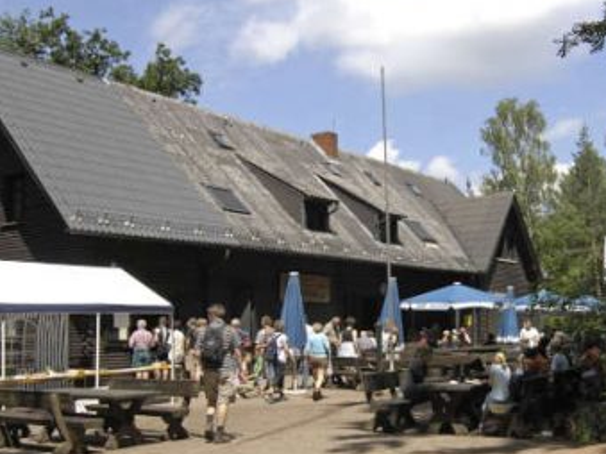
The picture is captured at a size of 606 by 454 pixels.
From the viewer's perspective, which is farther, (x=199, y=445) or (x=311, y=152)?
(x=311, y=152)

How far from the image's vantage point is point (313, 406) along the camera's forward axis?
53.6ft

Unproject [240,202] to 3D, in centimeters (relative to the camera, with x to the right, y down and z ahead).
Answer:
(-167, -65, 2489)

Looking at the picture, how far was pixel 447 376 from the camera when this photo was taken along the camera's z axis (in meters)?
15.6

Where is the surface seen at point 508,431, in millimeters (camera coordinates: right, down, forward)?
(2703, 2705, 11441)

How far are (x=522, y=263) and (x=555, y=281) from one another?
24.5m

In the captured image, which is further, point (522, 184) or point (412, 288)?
point (522, 184)

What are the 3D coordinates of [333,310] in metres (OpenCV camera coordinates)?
(0.92, 2.48, 26.50)

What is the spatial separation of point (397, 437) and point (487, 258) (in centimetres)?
2211

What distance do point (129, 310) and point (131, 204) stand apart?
4821 millimetres

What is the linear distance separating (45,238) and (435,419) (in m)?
12.3

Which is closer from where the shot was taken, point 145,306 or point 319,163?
point 145,306

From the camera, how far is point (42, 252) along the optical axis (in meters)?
21.5

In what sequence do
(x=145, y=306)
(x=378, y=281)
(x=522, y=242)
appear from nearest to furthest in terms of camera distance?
1. (x=145, y=306)
2. (x=378, y=281)
3. (x=522, y=242)

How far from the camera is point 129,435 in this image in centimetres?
1191

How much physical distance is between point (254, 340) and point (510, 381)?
12.2 meters

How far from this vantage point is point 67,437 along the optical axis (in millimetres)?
11129

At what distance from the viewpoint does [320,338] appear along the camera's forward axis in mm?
18658

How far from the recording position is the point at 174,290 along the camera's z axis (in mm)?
22025

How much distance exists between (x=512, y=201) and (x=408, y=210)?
4.80 meters

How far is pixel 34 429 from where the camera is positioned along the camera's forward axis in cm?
1393

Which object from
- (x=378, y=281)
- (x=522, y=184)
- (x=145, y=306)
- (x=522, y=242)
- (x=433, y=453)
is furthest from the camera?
(x=522, y=184)

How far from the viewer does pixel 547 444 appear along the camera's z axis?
1062 centimetres
